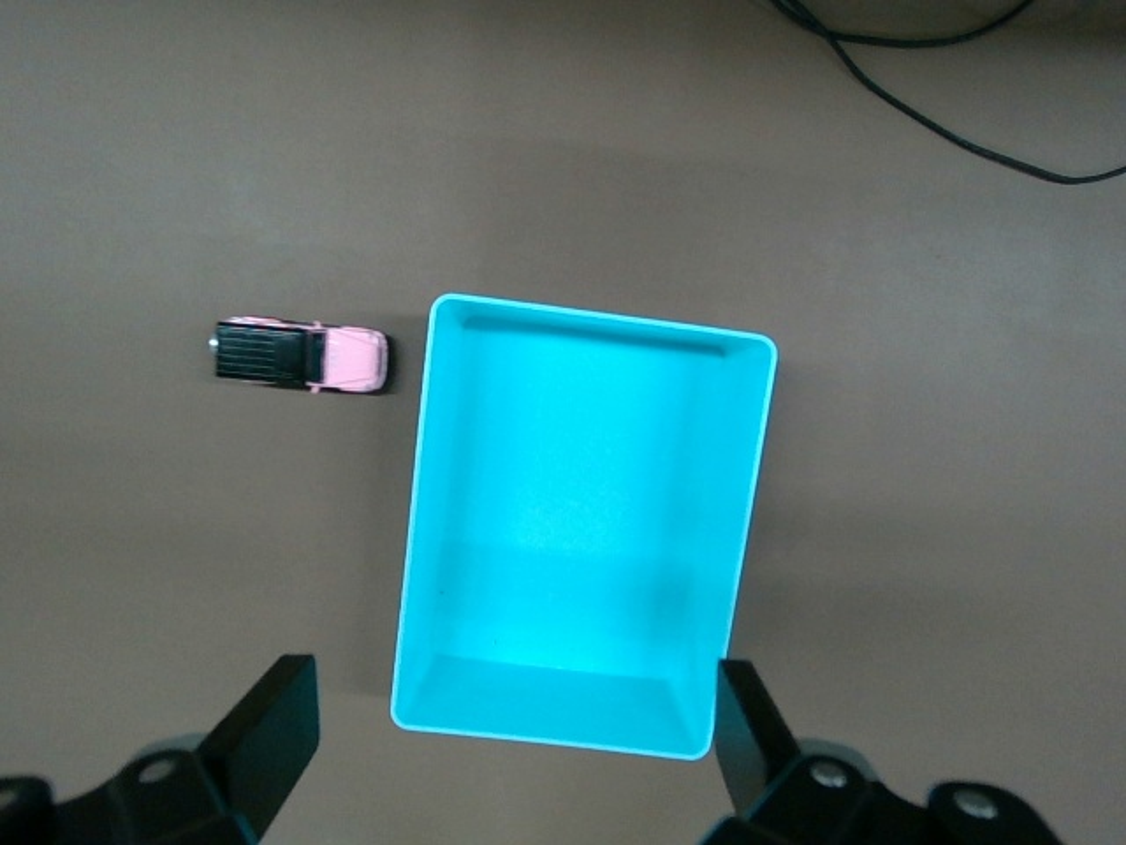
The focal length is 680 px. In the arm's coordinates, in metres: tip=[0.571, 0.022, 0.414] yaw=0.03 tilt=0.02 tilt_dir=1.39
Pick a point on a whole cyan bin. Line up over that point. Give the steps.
Whole cyan bin: at (592, 440)
Going straight down, the gripper lands at: (548, 447)
Offset right in the picture ≈ 0.036 m
Offset up in the picture ≈ 0.004 m
Picture right, in the arm's axes = (cos(yaw), sin(yaw)) = (cos(0.03), sin(0.03)) = (1.000, 0.030)
Picture up, in the arm's axes = (-sin(yaw), cos(yaw)) = (-0.030, 1.000)
Move = offset right × picture right + offset up × picture up = 0.036 × (1.000, 0.030) + 0.004 × (-0.030, 1.000) = (0.036, 0.005) m
Goal = tip + move = (0.571, 0.022) + (0.036, 0.005) = (0.607, 0.027) m
Length of the move = √(0.036² + 0.005²) = 0.036 m
Lined up to begin with (within 0.02 m)? 0.036 ≥ 0.02, so no
